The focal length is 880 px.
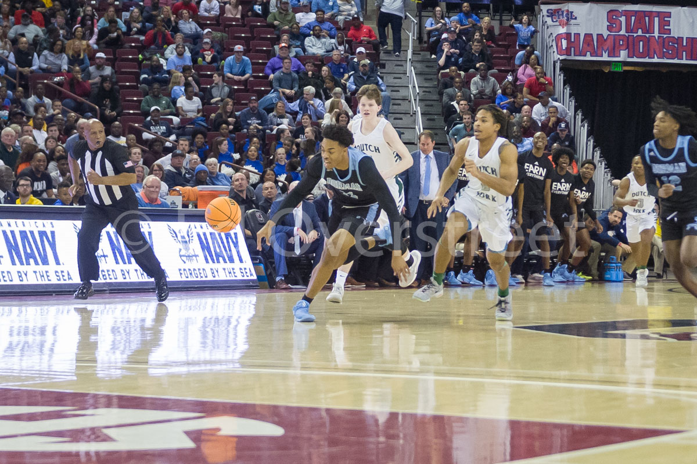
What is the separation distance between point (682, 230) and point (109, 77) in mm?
12050

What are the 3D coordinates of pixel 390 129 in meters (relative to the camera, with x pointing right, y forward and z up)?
(0.40, 8.30, 0.97)

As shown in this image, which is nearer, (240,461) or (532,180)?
(240,461)

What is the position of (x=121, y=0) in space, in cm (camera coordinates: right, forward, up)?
(-495, 1908, 504)

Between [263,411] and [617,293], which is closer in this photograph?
[263,411]

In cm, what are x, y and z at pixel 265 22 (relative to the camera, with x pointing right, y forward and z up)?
(-183, 1922, 460)

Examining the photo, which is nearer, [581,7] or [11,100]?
[11,100]

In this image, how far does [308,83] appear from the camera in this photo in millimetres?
17203

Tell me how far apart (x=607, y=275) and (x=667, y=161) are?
819 cm

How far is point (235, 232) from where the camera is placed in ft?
39.0

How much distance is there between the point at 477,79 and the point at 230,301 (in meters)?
10.6

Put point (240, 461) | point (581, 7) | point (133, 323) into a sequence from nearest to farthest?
point (240, 461) → point (133, 323) → point (581, 7)

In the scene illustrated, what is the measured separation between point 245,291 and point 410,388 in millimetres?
7495

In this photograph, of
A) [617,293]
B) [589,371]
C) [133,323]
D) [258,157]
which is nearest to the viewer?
[589,371]

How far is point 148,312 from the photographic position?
309 inches

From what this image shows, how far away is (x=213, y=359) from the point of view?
15.3ft

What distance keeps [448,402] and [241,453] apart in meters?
1.08

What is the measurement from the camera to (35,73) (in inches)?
633

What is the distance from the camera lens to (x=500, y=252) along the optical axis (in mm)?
7102

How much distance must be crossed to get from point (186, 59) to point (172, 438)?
50.7 feet

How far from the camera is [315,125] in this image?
52.7ft

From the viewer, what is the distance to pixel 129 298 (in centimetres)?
955

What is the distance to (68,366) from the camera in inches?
173
